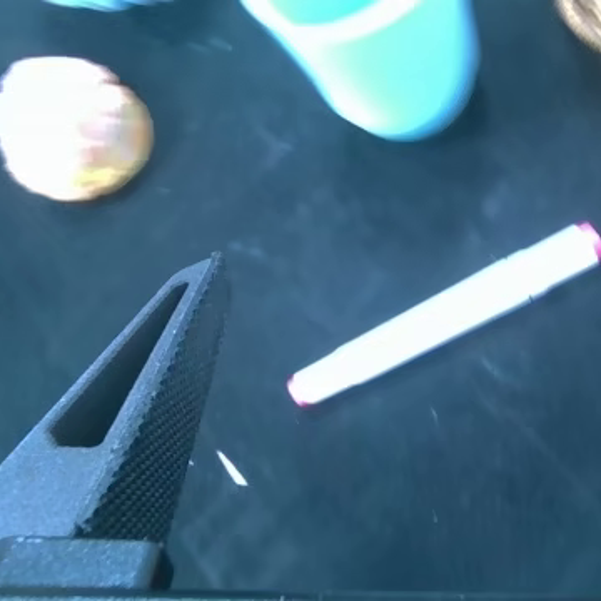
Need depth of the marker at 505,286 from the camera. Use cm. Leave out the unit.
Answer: 23.8
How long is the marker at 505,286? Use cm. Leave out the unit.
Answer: 15.5
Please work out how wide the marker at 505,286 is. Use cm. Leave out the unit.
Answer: 2.0
